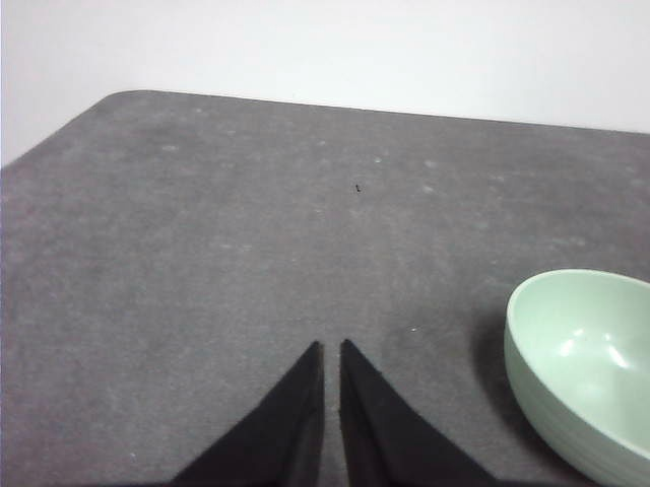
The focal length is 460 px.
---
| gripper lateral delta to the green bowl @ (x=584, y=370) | right: 14.8 cm |
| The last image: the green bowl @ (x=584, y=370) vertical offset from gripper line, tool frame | down: 9.6 cm |
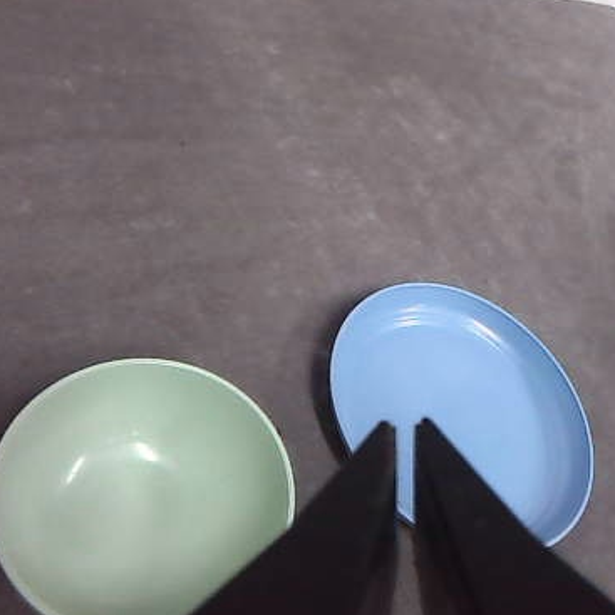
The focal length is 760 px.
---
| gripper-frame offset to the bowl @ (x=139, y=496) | left: 13.9 cm, down: 18.2 cm and forward: 22.3 cm |
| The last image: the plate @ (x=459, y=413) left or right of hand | right |
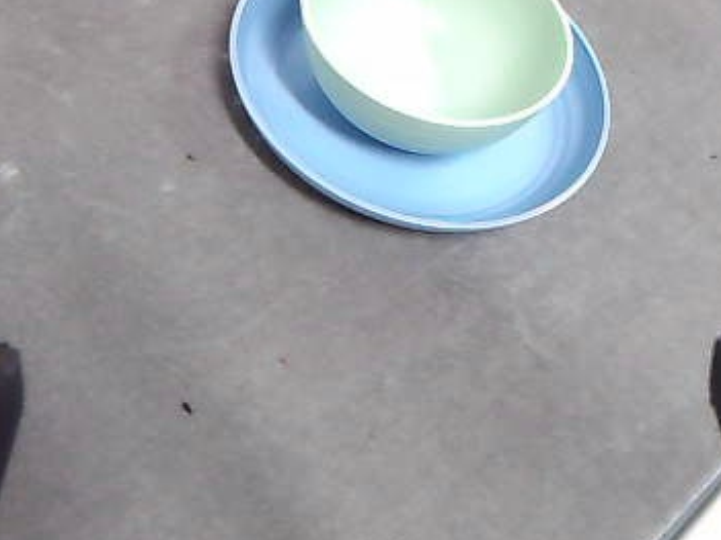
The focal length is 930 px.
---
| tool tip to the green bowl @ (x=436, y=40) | 40.9 cm |
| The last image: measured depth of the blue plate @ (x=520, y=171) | 47.0 cm |
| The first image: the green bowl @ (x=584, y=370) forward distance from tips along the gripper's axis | 12.7 cm |
